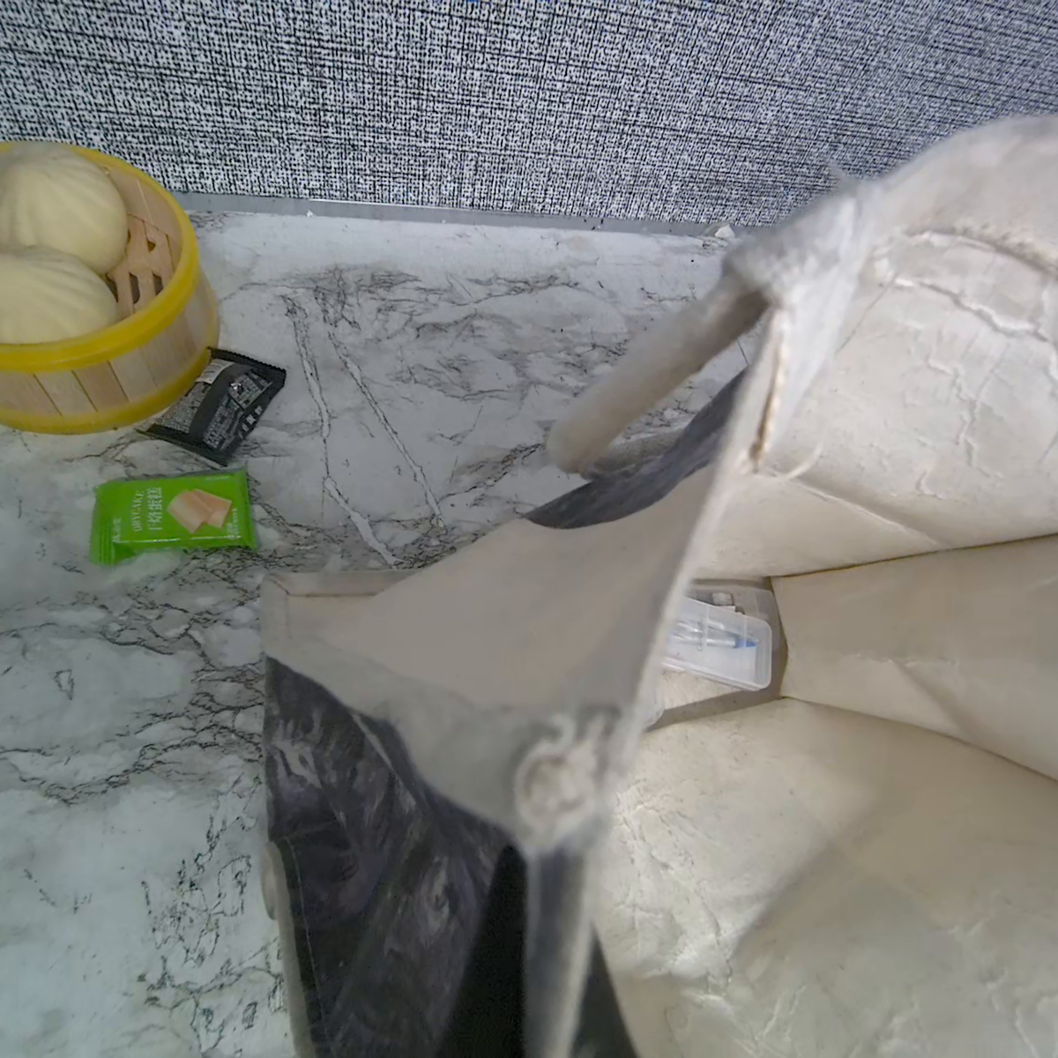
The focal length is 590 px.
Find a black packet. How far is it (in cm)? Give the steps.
Position in the image: (215, 413)
Opposite edges: (183, 447), (250, 358)
Span in the image = √((250 − 183)² + (447 − 358)²) = 111 px
Actual span ≈ 6.9 cm
Distance = focal length × actual span ÷ span in the image = 590 × 6.9 ÷ 111 = 36.7 cm
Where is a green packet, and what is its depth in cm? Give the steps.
Position in the image: (192, 512)
Opposite edges: (165, 478), (173, 549)
Span in the image = √((173 − 165)² + (549 − 478)²) = 71 px
Actual span ≈ 4.1 cm
Distance = focal length × actual span ÷ span in the image = 590 × 4.1 ÷ 71 = 34.1 cm
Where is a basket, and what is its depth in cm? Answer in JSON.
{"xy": [98, 380], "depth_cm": 33.3}
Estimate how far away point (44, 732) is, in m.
0.291
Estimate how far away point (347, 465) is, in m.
0.391
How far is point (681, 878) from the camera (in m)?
0.282
